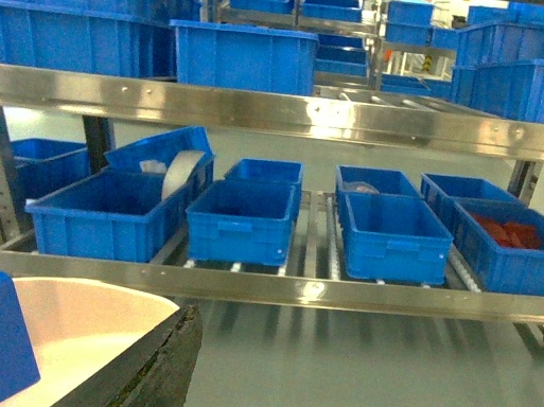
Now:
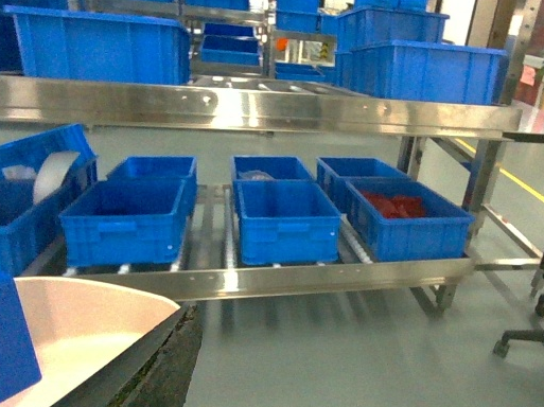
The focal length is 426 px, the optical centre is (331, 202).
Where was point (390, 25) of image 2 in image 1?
[521, 42]
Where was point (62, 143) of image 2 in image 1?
[189, 142]
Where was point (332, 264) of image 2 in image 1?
[438, 288]
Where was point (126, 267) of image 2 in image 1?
[238, 266]
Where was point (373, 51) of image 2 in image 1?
[507, 69]
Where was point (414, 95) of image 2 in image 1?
out of view
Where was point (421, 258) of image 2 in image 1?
[535, 293]
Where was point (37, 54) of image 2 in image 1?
[191, 63]
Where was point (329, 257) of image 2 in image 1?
[435, 279]
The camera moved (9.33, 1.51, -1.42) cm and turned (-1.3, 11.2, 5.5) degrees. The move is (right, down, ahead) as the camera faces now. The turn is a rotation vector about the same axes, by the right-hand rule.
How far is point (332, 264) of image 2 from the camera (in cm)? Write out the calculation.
Same point in image 1: (438, 288)
Lens distortion: small
Corrected for the turn = (438, 288) rotated by (1.3, -11.2, -5.5) degrees = (359, 269)
Disparity in x = 359 - 332 = 27 px
Pixels from centre = 359 - 331 = 28 px
Depth = (focal length * move right - pixels from centre * move ahead) / disparity = (426 * 9.33 - 28 * (-1.42)) / 27 = (3974.58 - (-39.76)) / 27 = 4014.34 / 27 = 148.7 cm
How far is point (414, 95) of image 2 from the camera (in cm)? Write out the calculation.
Same point in image 1: out of view, so can't triangulate
Depth: about 124.0 cm
